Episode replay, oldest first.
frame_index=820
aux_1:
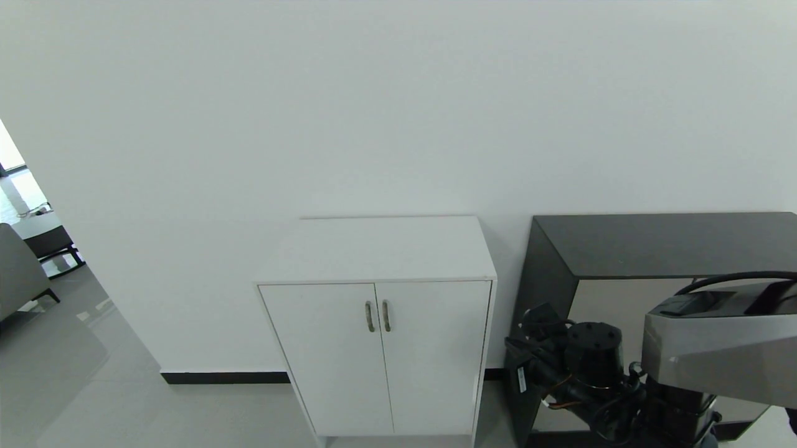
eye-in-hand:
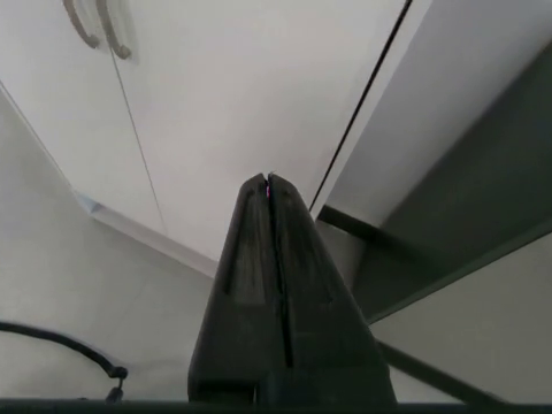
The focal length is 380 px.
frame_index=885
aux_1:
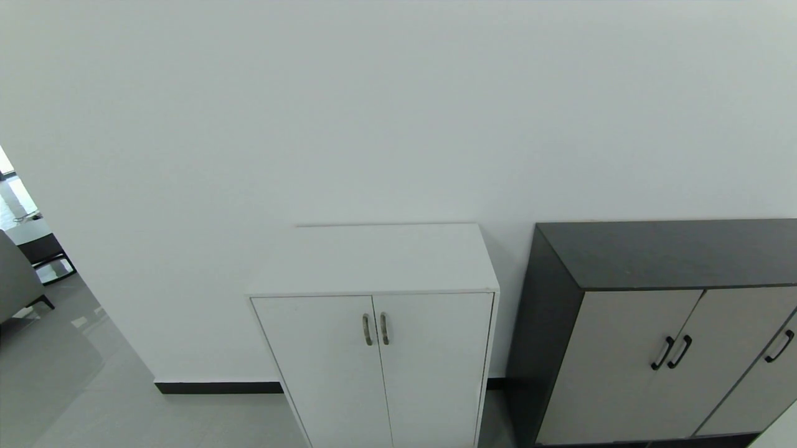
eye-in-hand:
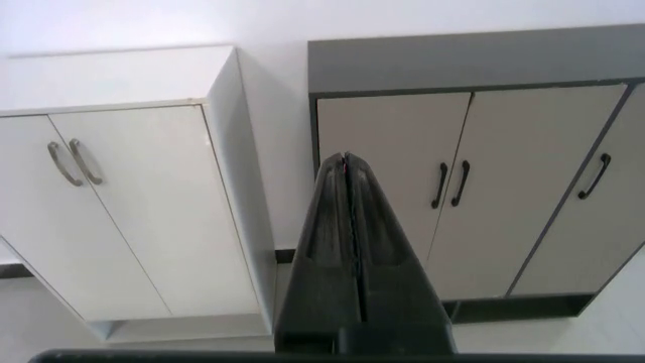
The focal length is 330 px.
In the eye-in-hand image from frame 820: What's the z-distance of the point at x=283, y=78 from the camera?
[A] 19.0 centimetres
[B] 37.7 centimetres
[B]
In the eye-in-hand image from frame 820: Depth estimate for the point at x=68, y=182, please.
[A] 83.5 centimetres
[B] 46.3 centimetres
[A]
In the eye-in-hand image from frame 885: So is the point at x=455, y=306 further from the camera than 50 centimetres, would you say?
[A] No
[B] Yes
[B]
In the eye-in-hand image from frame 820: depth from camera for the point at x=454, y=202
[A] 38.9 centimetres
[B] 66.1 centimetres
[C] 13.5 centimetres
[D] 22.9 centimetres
[B]
